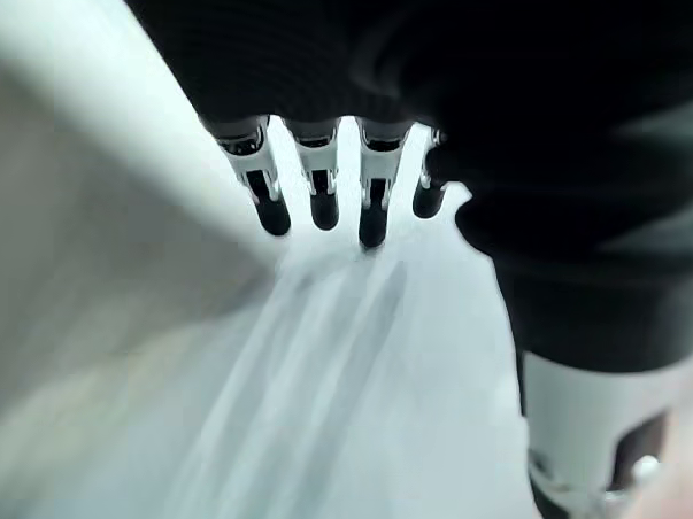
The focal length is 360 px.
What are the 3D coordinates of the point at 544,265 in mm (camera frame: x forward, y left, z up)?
(59, -33, -1)

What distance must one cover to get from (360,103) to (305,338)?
0.440ft

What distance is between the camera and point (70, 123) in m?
0.223

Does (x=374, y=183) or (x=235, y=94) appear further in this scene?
(x=374, y=183)

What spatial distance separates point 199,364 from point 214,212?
8.4 cm

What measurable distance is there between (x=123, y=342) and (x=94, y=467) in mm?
63

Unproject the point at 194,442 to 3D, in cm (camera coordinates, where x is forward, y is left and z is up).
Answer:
(18.9, 8.0, -9.8)

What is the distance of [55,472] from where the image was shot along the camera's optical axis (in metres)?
0.178

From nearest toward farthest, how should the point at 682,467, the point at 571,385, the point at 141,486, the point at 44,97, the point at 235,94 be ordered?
1. the point at 571,385
2. the point at 235,94
3. the point at 682,467
4. the point at 141,486
5. the point at 44,97

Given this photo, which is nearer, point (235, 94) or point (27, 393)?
point (235, 94)

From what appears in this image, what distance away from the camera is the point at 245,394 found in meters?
0.191

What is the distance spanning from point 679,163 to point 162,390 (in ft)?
0.715

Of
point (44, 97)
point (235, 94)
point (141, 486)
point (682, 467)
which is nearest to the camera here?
point (235, 94)

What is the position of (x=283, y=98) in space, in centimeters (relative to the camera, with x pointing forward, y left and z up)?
(8.9, 1.5, 3.8)

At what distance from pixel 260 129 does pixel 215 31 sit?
4.0cm

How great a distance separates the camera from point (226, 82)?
87 mm

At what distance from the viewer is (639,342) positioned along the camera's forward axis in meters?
0.059

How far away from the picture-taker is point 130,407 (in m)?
0.188

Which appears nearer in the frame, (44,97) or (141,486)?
(141,486)

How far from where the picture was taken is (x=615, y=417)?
0.072 m

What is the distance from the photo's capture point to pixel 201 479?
185mm

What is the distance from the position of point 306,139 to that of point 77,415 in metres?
0.186

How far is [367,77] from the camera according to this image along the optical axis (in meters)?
0.074
